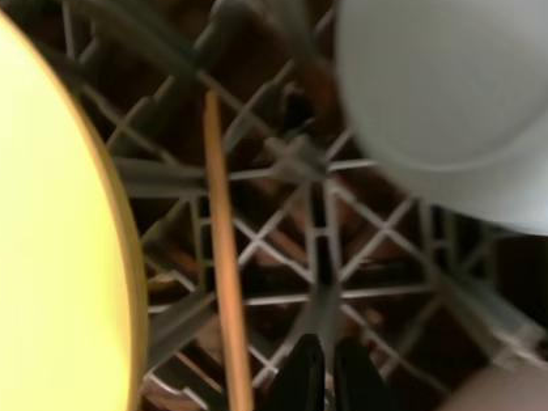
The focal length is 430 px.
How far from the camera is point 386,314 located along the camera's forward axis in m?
0.181

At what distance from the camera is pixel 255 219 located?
0.192 metres

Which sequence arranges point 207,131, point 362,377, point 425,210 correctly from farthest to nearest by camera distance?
point 207,131
point 425,210
point 362,377

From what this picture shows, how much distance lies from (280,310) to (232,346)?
2.5 centimetres

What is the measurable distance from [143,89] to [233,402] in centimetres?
14.4

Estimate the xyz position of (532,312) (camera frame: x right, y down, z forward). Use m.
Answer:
(0.110, 0.045, 0.167)

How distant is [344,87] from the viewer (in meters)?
0.134

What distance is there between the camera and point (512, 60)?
8.3 cm

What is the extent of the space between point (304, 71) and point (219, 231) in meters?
0.079

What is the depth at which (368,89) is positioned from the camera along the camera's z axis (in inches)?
4.89

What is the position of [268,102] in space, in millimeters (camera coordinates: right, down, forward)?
(-2, -46, 191)

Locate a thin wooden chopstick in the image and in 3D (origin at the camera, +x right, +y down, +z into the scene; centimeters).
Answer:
(221, 271), at (-2.2, 2.9, 18.8)

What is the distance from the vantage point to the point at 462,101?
0.095 meters

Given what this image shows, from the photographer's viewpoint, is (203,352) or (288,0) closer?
(288,0)

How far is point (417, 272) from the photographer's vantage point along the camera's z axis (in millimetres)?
176

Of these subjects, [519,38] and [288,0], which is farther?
[288,0]

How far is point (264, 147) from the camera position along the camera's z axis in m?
0.192

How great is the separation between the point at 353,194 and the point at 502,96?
9.7cm
